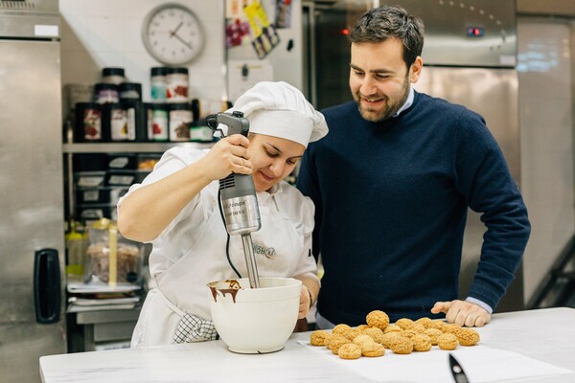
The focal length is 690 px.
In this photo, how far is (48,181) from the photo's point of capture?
2721mm

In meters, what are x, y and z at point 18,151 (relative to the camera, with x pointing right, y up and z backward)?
(-1.05, 0.16, -2.70)

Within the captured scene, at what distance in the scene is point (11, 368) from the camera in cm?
269

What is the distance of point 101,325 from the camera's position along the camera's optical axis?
282cm

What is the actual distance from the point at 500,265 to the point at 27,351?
6.12 feet

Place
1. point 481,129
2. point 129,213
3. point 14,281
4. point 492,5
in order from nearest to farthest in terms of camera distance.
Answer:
point 129,213 < point 481,129 < point 14,281 < point 492,5

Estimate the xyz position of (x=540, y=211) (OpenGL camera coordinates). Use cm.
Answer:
(131, -10, -356)

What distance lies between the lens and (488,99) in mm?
3238

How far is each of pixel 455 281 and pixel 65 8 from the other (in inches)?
93.2

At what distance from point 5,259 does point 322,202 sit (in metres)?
1.38

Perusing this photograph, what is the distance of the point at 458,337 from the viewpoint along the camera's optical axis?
4.83ft

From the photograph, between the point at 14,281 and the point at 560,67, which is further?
the point at 560,67

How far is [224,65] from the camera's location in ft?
11.6

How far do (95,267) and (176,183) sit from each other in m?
1.63

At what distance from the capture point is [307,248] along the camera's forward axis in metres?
1.76

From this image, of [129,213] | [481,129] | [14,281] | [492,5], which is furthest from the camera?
[492,5]

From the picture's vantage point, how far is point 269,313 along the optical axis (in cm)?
137

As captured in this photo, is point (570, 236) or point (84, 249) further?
point (570, 236)

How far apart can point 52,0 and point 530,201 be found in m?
2.46

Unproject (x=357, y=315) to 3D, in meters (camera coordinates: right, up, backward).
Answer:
(0.20, -0.35, -1.92)

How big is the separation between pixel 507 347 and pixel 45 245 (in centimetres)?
190

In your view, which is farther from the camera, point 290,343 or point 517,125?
point 517,125

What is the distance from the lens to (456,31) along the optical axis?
3174 mm
